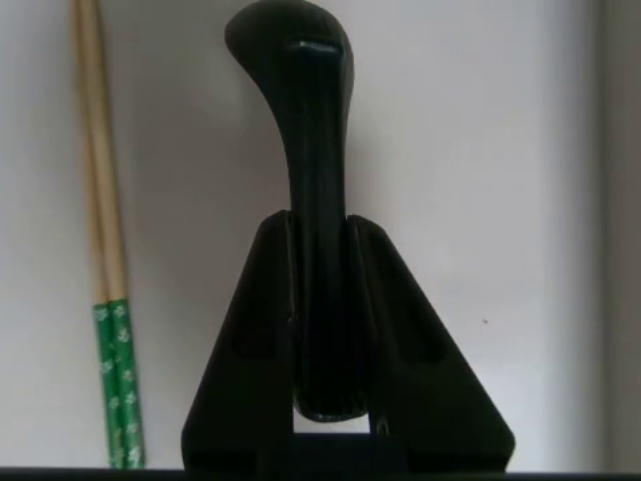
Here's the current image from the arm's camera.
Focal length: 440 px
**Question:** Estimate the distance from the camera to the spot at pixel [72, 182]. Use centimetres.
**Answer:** 19.4cm

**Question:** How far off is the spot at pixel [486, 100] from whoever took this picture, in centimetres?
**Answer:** 20.4cm

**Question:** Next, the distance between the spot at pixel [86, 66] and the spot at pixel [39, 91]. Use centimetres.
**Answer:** 2.5cm

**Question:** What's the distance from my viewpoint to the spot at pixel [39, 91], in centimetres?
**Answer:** 19.2cm

